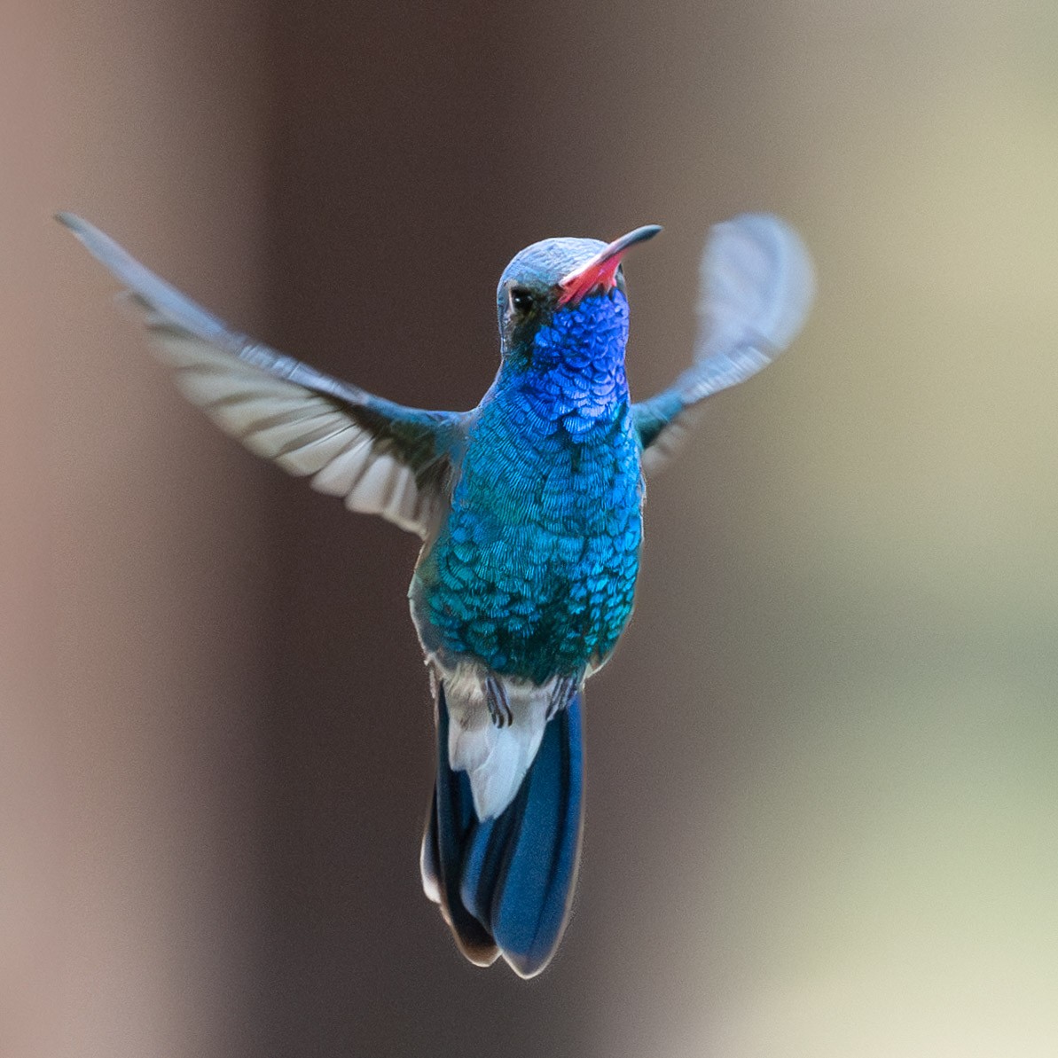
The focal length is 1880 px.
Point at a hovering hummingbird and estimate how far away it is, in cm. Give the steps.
Location: (502, 525)
Edges: (486, 964), (522, 250)
Size in the image = √((522 − 486)² + (964 − 250)²) = 715 px
Physical size ≈ 8.2 cm
Distance from the camera = focal length × physical size / size in the image = 1880 × 8.2 / 715 = 21.6 cm
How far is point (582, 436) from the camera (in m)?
0.208
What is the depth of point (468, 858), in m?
0.228
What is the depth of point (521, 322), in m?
0.199
